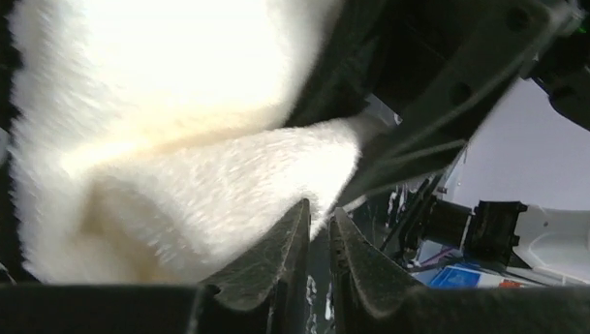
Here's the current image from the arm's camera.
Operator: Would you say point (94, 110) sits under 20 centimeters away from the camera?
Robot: Yes.
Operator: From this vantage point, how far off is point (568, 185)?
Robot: 73.9 centimeters.
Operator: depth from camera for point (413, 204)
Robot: 53.1 centimeters.
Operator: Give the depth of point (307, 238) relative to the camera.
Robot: 13.6 centimeters.
